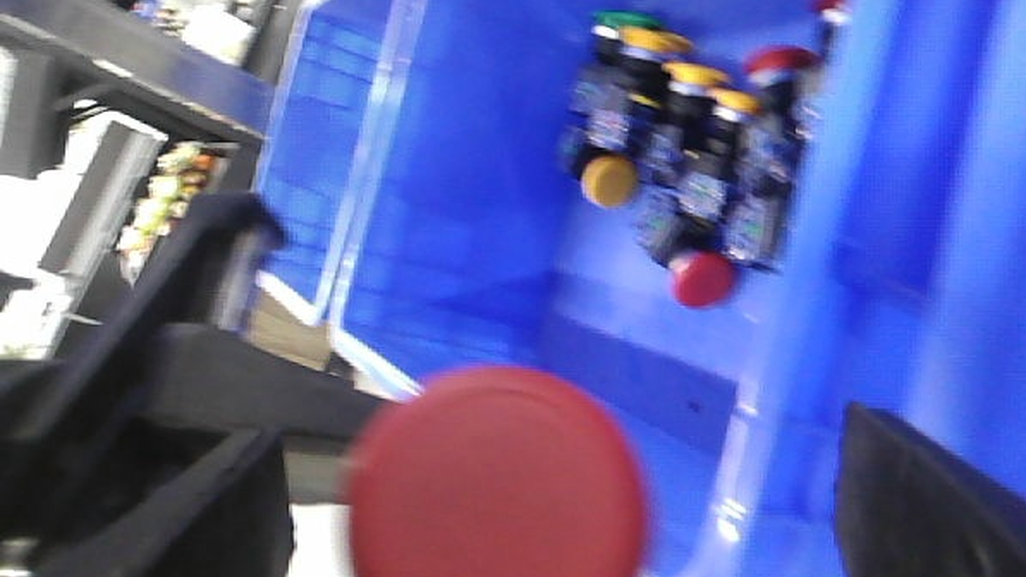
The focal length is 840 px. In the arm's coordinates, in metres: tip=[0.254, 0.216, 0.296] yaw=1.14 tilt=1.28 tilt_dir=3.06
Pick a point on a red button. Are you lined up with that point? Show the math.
Red button: pixel (499, 498)
Where the gripper would land if it went straight down: (566, 483)
Error right in the picture ≈ 0.005 m, after correcting for the viewing angle (in raw pixels, the point is left of the landing spot)
Error up in the picture ≈ -0.008 m
Picture right, in the arm's axes = (cos(yaw), sin(yaw)) = (cos(1.14), sin(1.14)) = (0.418, 0.909)
Picture up, in the arm's axes = (-sin(yaw), cos(yaw)) = (-0.909, 0.418)
Move = error right × picture right + error up × picture up = 0.005 × (0.418, 0.909) + (-0.008) × (-0.909, 0.418) = (0.009, 0.001) m
Goal = tip + move = (0.254, 0.216) + (0.009, 0.001) = (0.263, 0.217) m
Length of the move = √(0.009² + 0.001²) = 0.009 m
Lined up (within 0.02 m)? 0.009 < 0.02, so yes
